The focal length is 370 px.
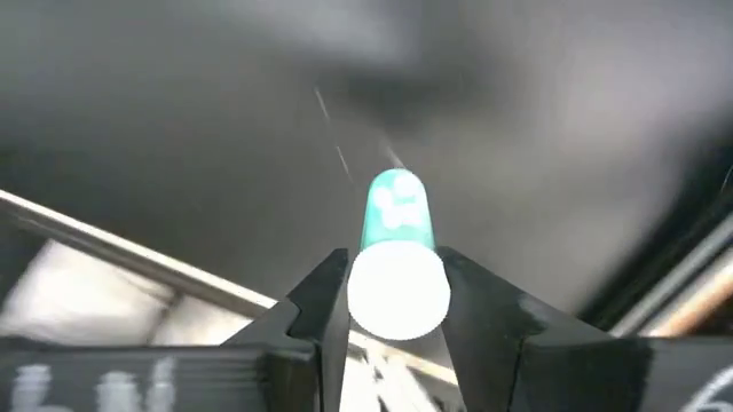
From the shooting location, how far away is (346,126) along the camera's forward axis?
0.193m

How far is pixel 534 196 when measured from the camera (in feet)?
0.625

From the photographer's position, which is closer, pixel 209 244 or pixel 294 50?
pixel 294 50

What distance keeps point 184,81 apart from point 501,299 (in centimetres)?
19.4

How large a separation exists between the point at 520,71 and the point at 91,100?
0.233 m

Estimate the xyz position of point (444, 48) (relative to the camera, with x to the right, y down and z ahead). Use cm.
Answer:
(3.6, -7.0, 16.8)

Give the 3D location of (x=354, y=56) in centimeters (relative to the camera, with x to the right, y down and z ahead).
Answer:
(-0.5, -7.0, 17.7)

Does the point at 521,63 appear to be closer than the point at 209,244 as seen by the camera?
Yes

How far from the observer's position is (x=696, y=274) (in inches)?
7.02

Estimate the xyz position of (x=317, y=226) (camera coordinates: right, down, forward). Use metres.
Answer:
(-0.028, 0.013, 0.224)

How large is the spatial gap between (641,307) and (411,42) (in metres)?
0.181

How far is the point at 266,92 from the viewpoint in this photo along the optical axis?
19.3 cm

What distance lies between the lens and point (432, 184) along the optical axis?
7.80 inches

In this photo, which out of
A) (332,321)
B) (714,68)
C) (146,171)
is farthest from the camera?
(146,171)

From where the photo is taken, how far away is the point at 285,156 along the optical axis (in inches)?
8.15

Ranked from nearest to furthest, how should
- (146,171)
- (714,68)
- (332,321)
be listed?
(332,321), (714,68), (146,171)

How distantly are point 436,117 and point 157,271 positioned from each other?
0.221 meters

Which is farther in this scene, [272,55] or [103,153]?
[103,153]

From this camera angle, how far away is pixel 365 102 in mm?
185

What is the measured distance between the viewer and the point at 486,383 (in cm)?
7.3

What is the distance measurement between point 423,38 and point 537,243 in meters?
0.122

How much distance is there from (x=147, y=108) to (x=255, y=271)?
11.9cm

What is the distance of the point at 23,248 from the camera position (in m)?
0.281
